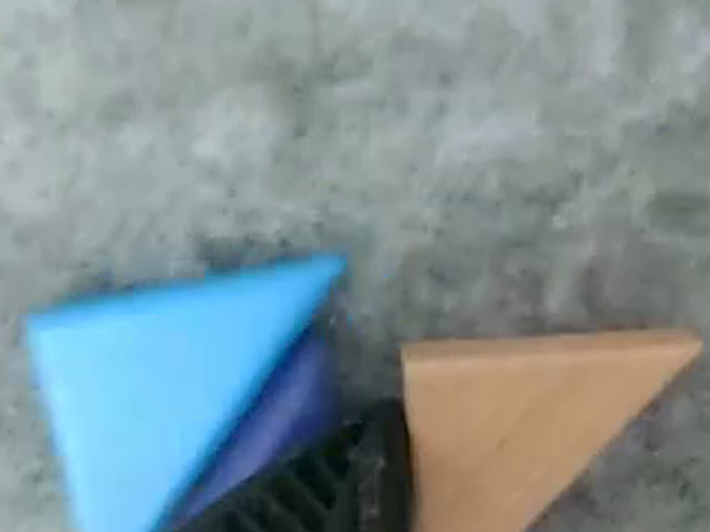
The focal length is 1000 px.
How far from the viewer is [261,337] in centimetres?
11.1

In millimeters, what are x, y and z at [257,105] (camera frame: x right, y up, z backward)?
(-11, 18, -114)

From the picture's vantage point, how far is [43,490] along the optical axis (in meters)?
0.125

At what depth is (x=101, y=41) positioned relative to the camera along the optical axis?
113mm

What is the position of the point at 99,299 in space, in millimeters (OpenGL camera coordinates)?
(-28, -4, -116)

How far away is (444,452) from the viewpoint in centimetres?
11.4

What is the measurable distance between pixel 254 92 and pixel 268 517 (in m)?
0.046

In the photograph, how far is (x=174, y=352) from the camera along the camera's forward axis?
0.111m

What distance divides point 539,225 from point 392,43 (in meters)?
0.027

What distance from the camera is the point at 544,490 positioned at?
11.5 cm

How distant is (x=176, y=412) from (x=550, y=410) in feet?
0.137

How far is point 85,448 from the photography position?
111mm

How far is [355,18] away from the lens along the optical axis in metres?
0.112

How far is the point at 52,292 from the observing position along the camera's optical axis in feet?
0.394

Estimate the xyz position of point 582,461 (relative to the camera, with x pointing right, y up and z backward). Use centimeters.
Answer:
(2.7, -2.3, -11.6)

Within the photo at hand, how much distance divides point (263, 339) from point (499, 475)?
0.031m
